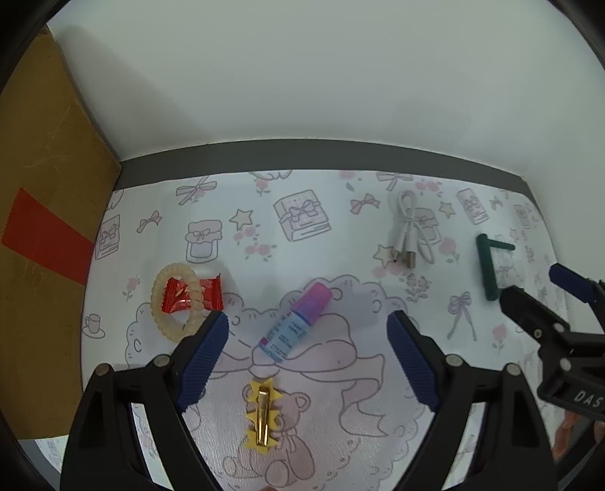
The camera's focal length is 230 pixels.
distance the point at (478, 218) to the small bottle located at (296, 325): 21.6 centimeters
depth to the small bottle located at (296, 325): 13.3 centimeters
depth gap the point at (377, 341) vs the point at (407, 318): 4.8 centimeters
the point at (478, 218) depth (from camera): 19.9 centimeters
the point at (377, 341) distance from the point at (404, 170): 16.7 centimeters
